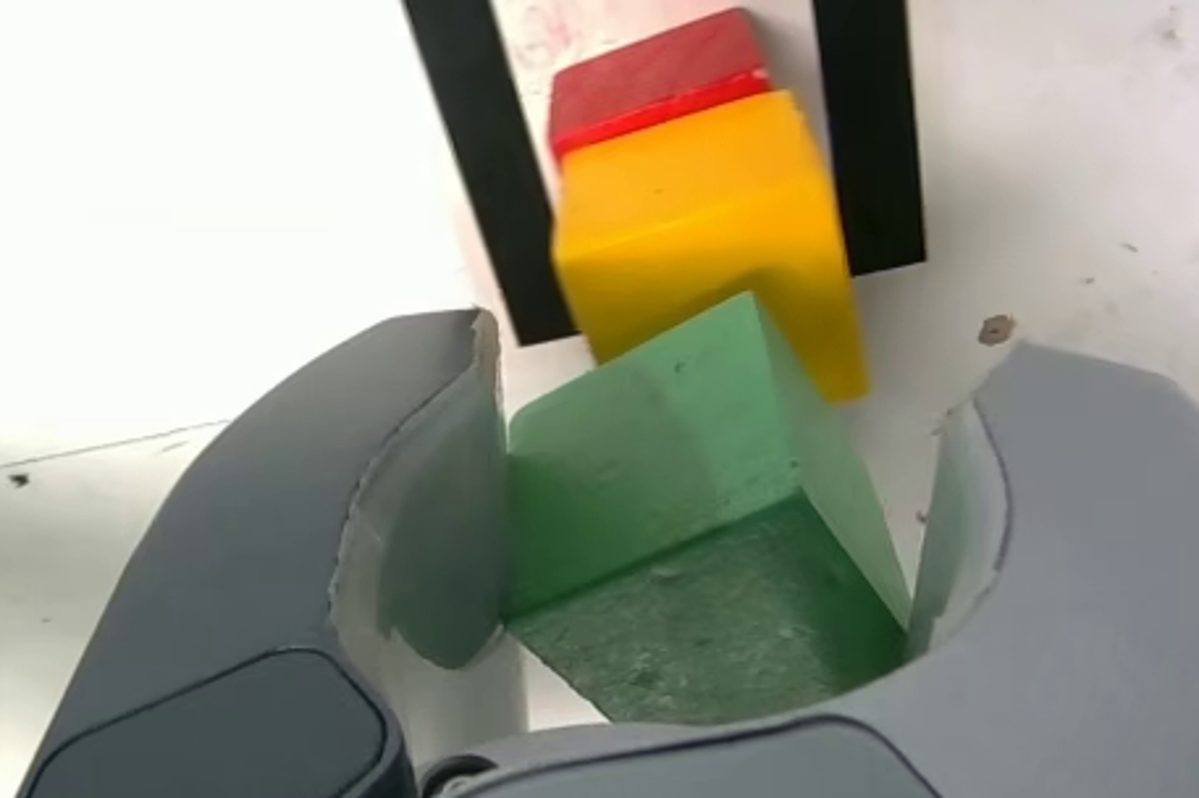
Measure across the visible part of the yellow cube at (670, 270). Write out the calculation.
Real span ≈ 4.0 cm
Edges: (565, 290), (841, 240)
Apparent span = √((841 - 565)² + (290 - 240)²) = 280 px
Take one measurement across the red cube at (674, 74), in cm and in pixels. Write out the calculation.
Real span ≈ 3.9 cm
Edges: (550, 117), (758, 46)
Apparent span = √((758 - 550)² + (117 - 46)²) = 220 px
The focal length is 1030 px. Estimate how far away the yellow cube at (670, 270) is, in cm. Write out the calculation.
Depth = focal length · real span / apparent span = 1030 · 4.0 / 280 = 14.7 cm
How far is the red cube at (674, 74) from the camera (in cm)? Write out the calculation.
Depth = focal length · real span / apparent span = 1030 · 3.9 / 220 = 18.3 cm
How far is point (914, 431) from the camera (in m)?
0.260
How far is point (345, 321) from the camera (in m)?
0.256
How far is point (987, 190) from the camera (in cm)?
22.2
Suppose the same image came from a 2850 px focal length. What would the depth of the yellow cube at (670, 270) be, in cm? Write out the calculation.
Depth = focal length · real span / apparent span = 2850 · 4.0 / 280 = 40.7 cm
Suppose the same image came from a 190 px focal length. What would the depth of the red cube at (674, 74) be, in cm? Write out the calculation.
Depth = focal length · real span / apparent span = 190 · 3.9 / 220 = 3.4 cm
